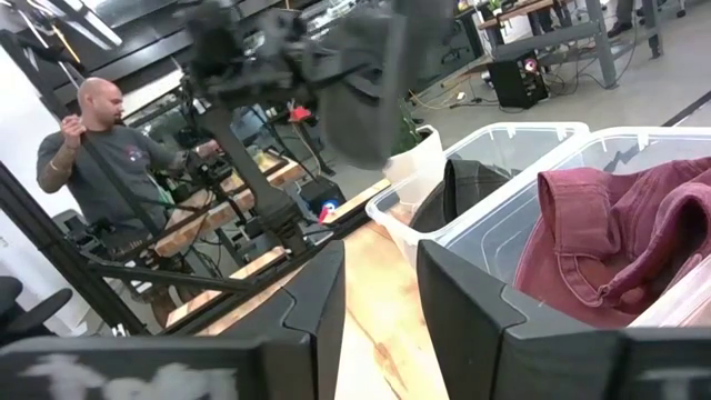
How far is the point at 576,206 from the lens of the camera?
0.335 metres

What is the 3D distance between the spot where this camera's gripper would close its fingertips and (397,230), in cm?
31.4

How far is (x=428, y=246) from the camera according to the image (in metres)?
0.103

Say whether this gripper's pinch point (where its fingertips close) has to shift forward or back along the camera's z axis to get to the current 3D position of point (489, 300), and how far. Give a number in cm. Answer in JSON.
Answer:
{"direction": "back", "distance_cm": 3.9}

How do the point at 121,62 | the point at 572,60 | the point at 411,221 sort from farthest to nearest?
the point at 121,62, the point at 572,60, the point at 411,221

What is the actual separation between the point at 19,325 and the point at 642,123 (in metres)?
4.620

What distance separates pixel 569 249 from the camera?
13.21 inches

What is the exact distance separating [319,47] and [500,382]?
39.4 cm

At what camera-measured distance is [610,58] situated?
2.942m

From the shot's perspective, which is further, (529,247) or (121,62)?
(121,62)

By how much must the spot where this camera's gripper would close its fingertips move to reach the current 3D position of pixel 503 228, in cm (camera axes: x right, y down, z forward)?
(14.4, 1.1, 26.1)

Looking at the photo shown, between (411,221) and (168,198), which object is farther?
(168,198)

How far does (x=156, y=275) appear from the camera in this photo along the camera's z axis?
70.2cm

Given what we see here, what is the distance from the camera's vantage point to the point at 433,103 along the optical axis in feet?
16.576

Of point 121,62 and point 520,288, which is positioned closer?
point 520,288

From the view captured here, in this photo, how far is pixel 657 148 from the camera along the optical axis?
1.144 ft

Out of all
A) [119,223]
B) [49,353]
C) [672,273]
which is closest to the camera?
[49,353]

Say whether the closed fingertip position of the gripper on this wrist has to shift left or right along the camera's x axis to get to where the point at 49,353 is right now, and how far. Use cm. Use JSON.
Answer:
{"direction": "left", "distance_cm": 4.0}

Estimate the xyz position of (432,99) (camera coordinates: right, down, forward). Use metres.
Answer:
(1.129, -1.433, 5.170)

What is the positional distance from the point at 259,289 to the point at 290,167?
1.121m

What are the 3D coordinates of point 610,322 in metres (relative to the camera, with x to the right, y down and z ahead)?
(0.206, 0.099, 0.287)

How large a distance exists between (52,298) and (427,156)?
3530 millimetres

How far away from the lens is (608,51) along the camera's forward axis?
293.7 centimetres

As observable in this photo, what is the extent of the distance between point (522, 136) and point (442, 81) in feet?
17.005

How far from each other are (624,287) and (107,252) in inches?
81.10

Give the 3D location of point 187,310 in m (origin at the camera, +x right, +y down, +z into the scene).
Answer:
(-0.404, 0.269, 0.870)

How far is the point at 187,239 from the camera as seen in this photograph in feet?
5.656
